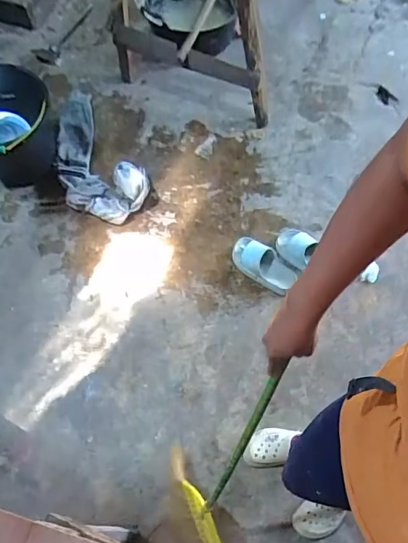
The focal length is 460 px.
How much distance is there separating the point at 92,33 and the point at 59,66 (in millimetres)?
234

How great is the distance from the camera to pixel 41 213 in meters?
1.808

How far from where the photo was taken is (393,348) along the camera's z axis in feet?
4.758

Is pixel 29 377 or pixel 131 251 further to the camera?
pixel 131 251

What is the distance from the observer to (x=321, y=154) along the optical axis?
5.879 ft

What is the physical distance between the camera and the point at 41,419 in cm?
140.2

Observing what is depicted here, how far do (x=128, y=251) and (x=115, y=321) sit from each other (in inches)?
10.30

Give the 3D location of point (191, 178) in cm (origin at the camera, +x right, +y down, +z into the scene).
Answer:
(-3.9, -32.1, 181.9)

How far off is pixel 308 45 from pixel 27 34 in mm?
1212

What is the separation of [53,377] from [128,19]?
1.250 m

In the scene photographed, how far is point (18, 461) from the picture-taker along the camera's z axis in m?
1.344

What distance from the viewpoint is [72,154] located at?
1.911 meters

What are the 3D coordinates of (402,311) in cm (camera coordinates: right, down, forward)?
(66.1, 13.8, 147.8)

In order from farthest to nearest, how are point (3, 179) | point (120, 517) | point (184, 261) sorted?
point (3, 179) > point (184, 261) > point (120, 517)

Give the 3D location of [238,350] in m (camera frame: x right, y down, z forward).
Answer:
(0.112, 0.261, 1.441)

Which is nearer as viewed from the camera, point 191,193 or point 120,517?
point 120,517

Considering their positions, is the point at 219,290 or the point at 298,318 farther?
the point at 219,290

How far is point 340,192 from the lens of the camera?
1.753m

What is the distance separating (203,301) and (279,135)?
74.7 centimetres

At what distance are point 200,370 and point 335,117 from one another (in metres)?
1.130

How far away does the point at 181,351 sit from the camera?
4.841 ft

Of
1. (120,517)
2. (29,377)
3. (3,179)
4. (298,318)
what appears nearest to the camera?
(298,318)

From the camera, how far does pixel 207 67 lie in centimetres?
182.7
